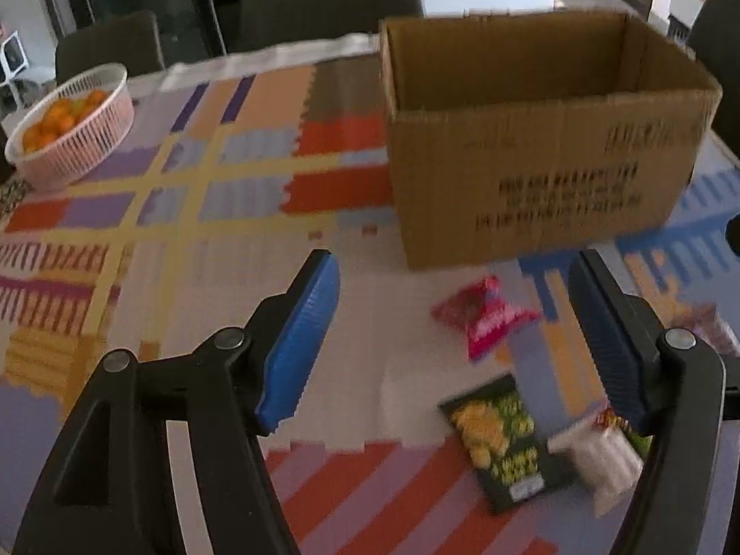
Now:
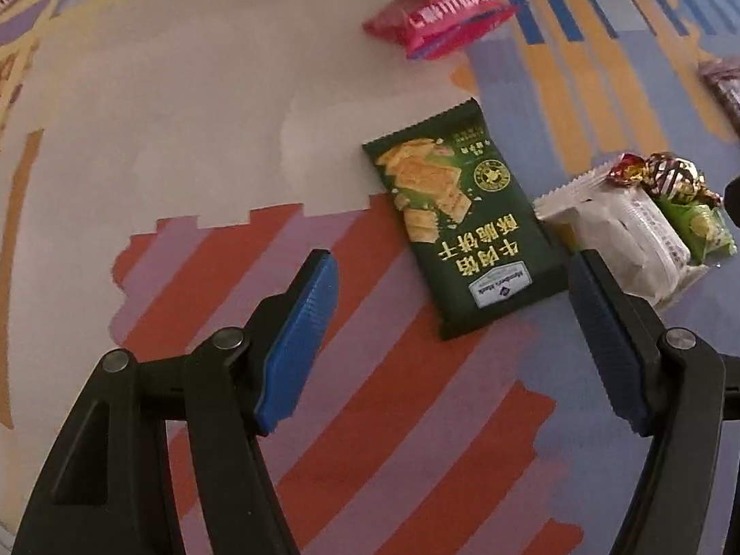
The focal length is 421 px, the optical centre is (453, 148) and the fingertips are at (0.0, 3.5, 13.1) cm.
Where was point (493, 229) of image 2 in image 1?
[523, 457]
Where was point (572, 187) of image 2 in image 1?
[572, 429]
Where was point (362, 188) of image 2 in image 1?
[440, 432]
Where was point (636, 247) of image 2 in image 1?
[607, 468]
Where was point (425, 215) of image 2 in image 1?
[482, 451]
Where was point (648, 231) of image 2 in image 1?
[616, 458]
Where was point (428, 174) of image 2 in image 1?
[483, 426]
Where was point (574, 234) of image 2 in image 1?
[571, 460]
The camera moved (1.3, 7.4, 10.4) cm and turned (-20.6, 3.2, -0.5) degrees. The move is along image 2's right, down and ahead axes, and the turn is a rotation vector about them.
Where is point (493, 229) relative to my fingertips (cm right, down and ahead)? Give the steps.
Same point in image 1: (523, 457)
Lens distortion: too large to triangulate
Depth ≈ 14.7 cm
Right of the camera = (x − centre x) × depth ÷ focal length = (493 − 453) × 14.7 ÷ 421 = 1.4 cm
Down from the camera = (y − centre y) × depth ÷ focal length = (229 − 148) × 14.7 ÷ 421 = 2.8 cm
From the fingertips = (right, down, depth) − fingertips = (1.4, 2.8, 14.7) − (0.0, 3.5, 13.1) = (1.4, -0.7, 1.6) cm
If I closed now, would that point be between the fingertips? no
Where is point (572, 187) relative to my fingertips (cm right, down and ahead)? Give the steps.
Same point in image 1: (572, 429)
Lens distortion: too large to triangulate
Depth ≈ 15.0 cm
Right of the camera ≈ 4.4 cm
Down from the camera ≈ 1.4 cm
From the fingertips = (right, down, depth) − fingertips = (4.4, 1.4, 15.0) − (0.0, 3.5, 13.1) = (4.4, -2.1, 1.9) cm
If I closed now, would that point be between the fingertips? no
